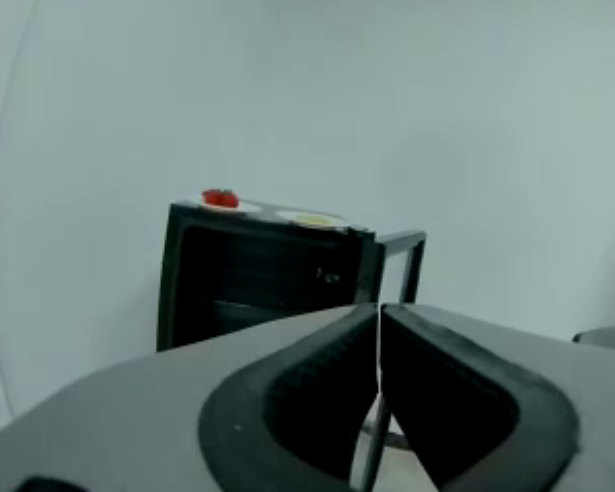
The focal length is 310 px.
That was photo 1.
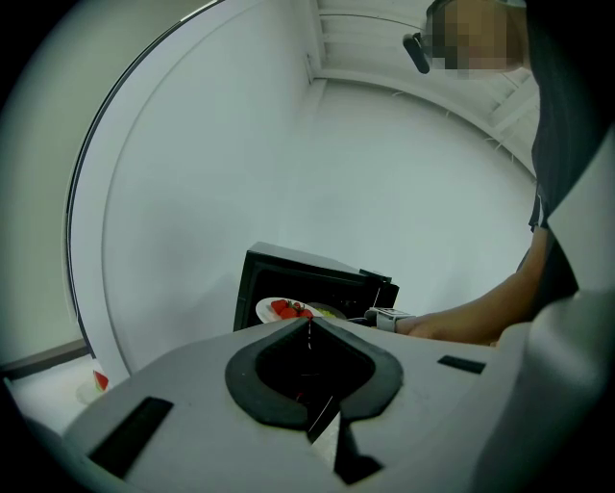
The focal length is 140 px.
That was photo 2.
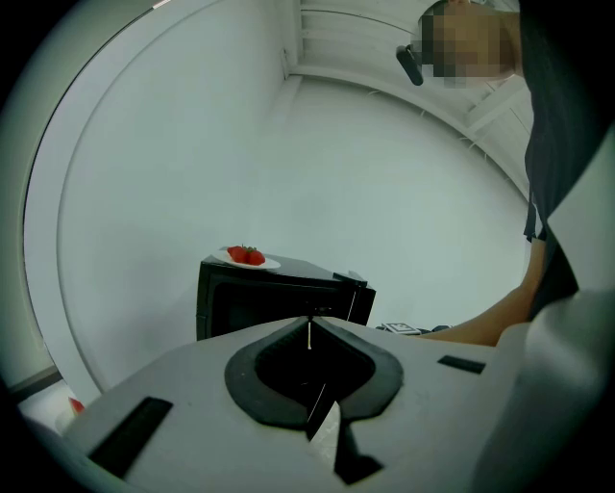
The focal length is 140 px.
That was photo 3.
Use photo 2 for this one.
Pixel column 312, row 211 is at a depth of 104 centimetres.
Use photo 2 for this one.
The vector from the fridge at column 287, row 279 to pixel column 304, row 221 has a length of 74 centimetres.
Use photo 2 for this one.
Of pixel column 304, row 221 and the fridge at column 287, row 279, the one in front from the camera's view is the fridge at column 287, row 279.
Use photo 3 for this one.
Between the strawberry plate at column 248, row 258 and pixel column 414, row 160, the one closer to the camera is the strawberry plate at column 248, row 258.
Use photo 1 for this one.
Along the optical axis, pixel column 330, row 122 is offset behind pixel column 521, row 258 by 17 centimetres.
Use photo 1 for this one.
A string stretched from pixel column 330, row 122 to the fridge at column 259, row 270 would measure 79 centimetres.
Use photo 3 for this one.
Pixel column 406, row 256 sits 101 centimetres from the camera.
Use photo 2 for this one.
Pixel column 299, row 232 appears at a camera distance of 106 centimetres.
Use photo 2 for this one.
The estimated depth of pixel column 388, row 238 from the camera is 97 centimetres.
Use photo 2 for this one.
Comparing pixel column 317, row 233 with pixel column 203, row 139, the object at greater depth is pixel column 317, row 233.
